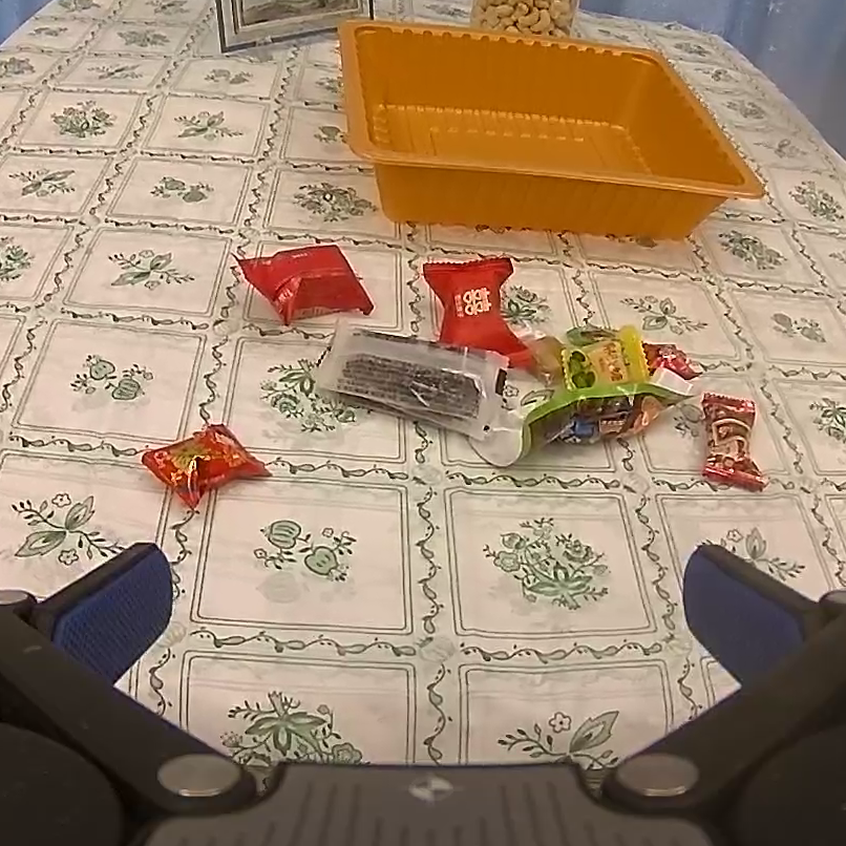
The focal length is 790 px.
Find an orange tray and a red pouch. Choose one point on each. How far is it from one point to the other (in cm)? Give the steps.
Orange tray: pixel (481, 130), depth ≈ 59.6 cm
Red pouch: pixel (305, 281), depth ≈ 39.1 cm
Offset in the image plane ≈ 17.4 cm
Depth offset = 59.6 − 39.1 = 20.5 cm
Distance = √(offset in the image plane² + depth offset²) = √(17.4² + 20.5²) = 26.9 cm
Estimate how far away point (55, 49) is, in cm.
62.2
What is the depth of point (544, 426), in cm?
33.9
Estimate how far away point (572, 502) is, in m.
0.348
